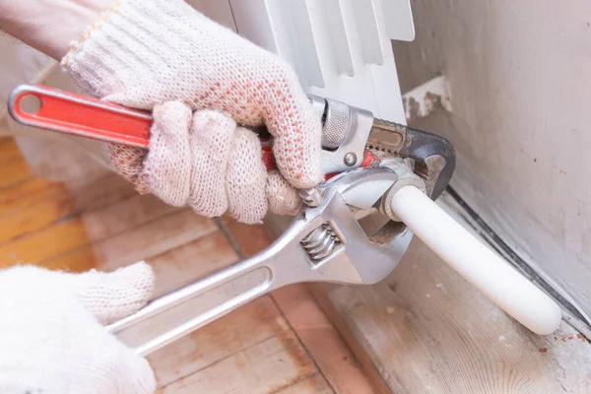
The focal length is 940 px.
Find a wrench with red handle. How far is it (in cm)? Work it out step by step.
Location: (102, 120)
Endpoints: (11, 102), (377, 162)
Span in the image = sqrt((377 - 11)^2 + (162 - 102)^2) = 371 px
Physical span ≈ 25.5 cm
Distance from the camera = focal length * physical span / span in the image = 940 * 25.5 / 371 = 64.6 cm
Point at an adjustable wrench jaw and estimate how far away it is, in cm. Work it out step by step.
Location: (336, 246)
Endpoints: (261, 252), (405, 250)
Span in the image = sqrt((405 - 261)^2 + (252 - 250)^2) = 144 px
Physical span ≈ 11.3 cm
Distance from the camera = focal length * physical span / span in the image = 940 * 11.3 / 144 = 73.8 cm
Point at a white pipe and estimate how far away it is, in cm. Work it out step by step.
Location: (476, 261)
Endpoints: (395, 194), (557, 328)
Span in the image = sqrt((557 - 395)^2 + (328 - 194)^2) = 210 px
Physical span ≈ 16.0 cm
Distance from the camera = focal length * physical span / span in the image = 940 * 16.0 / 210 = 71.6 cm
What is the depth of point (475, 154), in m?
0.903
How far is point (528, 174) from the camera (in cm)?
82.3
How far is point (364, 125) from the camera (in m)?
0.734
